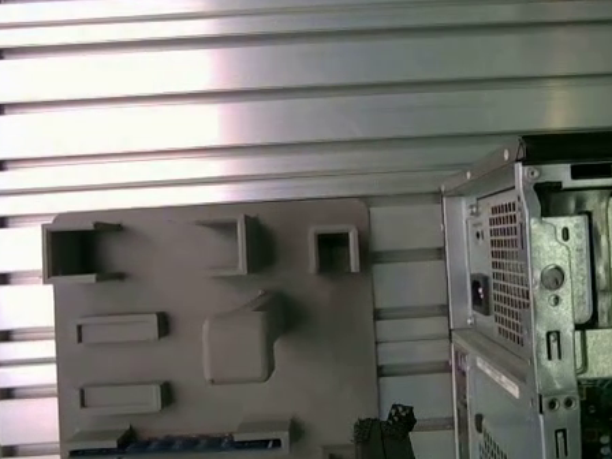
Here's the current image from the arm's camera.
Query: How far do you reckon the matte grey holder block @ (x=226, y=347) is from the ribbed aluminium table @ (x=321, y=33)? Roughly is fine.
Result: about 25 cm
Query: Please determine how far apart point (x=133, y=343) and point (x=47, y=141) are. Roughly is fine.
Result: about 15 cm
Query: Please tell me the depth of the ribbed aluminium table @ (x=321, y=33) as seen from the camera. Roughly is fine.
Result: about 38 cm
